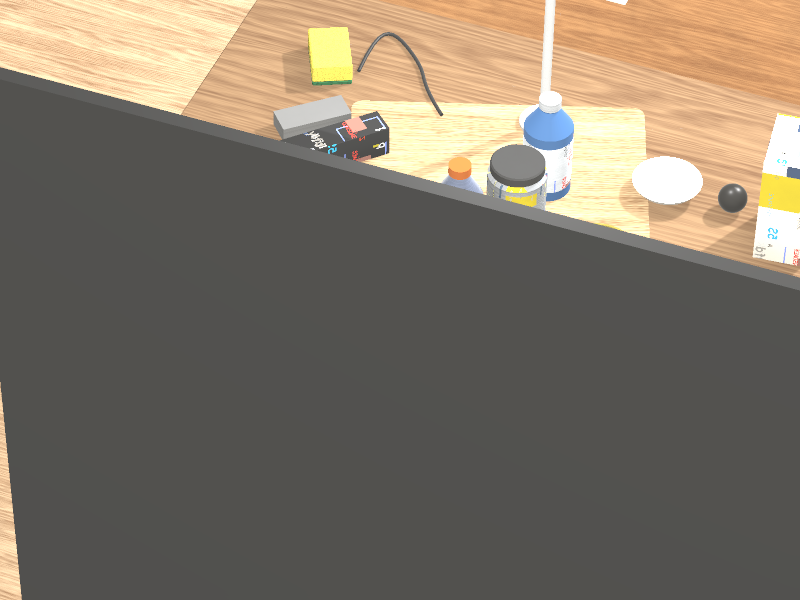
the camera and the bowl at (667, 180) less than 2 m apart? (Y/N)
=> N
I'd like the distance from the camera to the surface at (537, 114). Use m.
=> 4.4 m
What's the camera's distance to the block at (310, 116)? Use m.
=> 4.6 m
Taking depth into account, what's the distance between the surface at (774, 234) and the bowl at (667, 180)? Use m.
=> 0.2 m
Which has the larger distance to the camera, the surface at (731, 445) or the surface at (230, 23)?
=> The surface at (230, 23)
